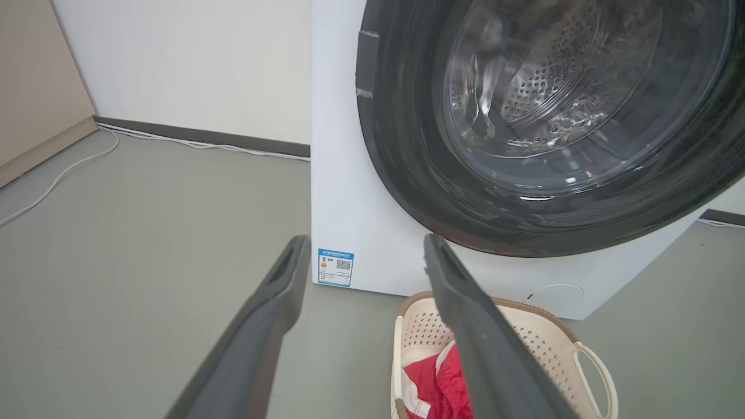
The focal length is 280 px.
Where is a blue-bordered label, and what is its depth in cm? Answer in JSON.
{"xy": [334, 261], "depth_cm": 54.7}
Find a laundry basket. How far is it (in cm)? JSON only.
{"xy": [422, 335], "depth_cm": 51.8}
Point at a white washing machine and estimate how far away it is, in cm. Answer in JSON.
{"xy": [528, 121], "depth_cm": 38.7}
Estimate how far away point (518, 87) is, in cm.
36.2
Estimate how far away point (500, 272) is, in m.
0.518
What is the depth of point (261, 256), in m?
0.668
